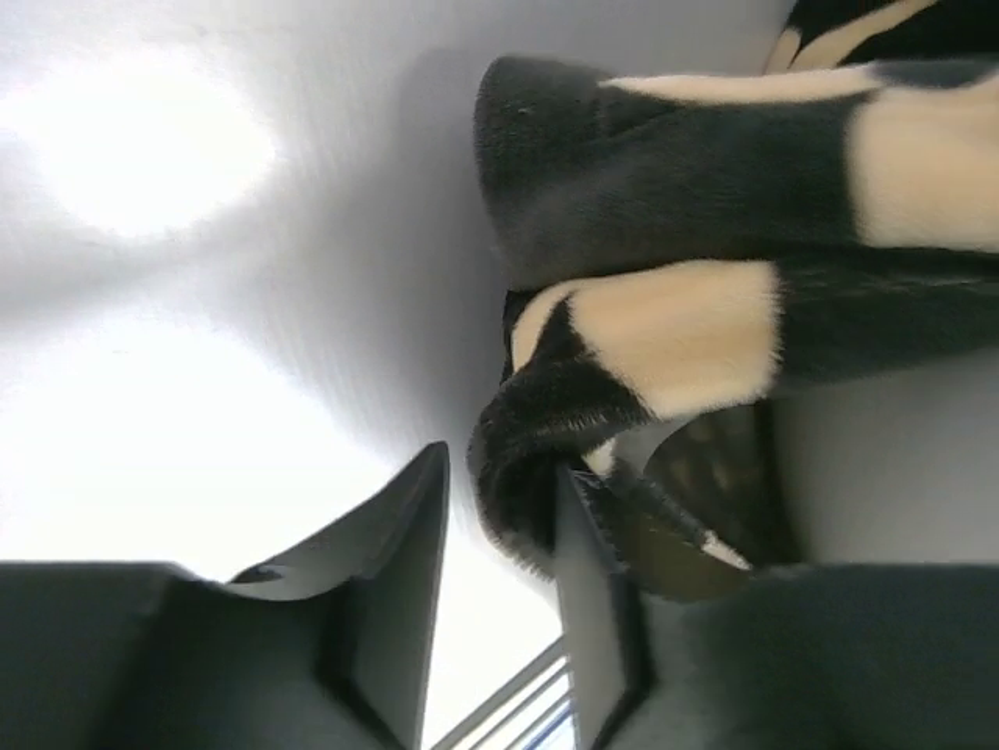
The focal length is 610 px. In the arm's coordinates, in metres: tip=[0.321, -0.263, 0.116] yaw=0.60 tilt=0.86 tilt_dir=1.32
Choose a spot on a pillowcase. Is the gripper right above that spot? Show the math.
Pillowcase: at (671, 235)
Spot straight below the gripper: (320, 359)
Error right in the picture: about 0.030 m
Error up in the picture: about 0.052 m
Picture right, in the arm's axes = (cos(yaw), sin(yaw)) = (cos(0.60), sin(0.60)) = (0.825, 0.565)
Picture up, in the arm's axes = (-sin(yaw), cos(yaw)) = (-0.565, 0.825)
Move = error right * picture right + error up * picture up = 0.030 * (0.825, 0.565) + 0.052 * (-0.565, 0.825) = (-0.005, 0.060) m
Target = tip + move = (0.321, -0.263) + (-0.005, 0.060) = (0.316, -0.203) m
Length of the move = sqrt((-0.005)^2 + 0.060^2) = 0.060 m
Lined up (within 0.02 m)? 0.060 >= 0.02, so no
